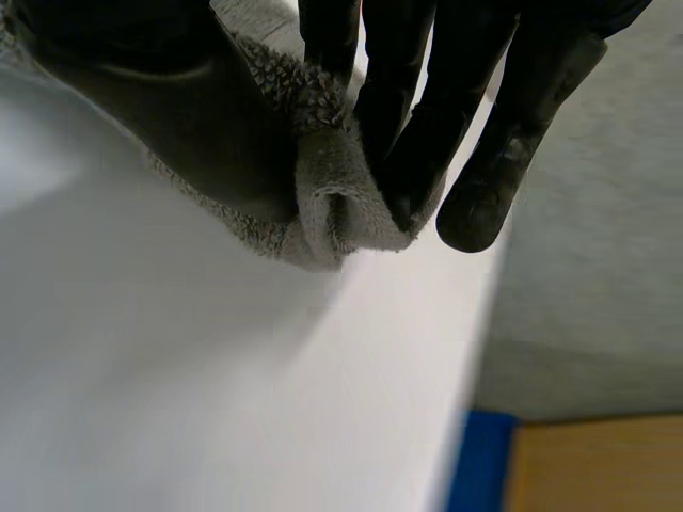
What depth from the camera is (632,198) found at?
0.581 metres

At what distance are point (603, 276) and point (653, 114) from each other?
0.254 metres

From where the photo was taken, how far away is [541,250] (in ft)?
2.231

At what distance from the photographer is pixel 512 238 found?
690mm

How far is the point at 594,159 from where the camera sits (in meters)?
0.575

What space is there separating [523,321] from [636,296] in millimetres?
185

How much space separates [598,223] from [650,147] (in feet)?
0.405

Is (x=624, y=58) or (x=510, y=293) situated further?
(x=510, y=293)

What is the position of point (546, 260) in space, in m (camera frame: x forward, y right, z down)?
(0.686, 0.343, 0.014)

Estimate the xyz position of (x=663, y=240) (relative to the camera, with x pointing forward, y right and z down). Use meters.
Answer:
(0.593, 0.464, -0.017)

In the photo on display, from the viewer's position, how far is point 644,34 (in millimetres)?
484

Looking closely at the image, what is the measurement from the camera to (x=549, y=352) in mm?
790

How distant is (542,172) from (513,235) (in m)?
0.117

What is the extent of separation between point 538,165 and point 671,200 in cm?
17.5

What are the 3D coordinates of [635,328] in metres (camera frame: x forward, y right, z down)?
(0.686, 0.491, 0.125)

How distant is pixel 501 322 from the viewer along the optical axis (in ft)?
2.633

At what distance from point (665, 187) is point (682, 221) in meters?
0.058

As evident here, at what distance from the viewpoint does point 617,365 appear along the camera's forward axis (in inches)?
29.11

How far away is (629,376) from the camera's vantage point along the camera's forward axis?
0.741m

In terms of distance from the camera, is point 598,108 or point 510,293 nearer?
point 598,108
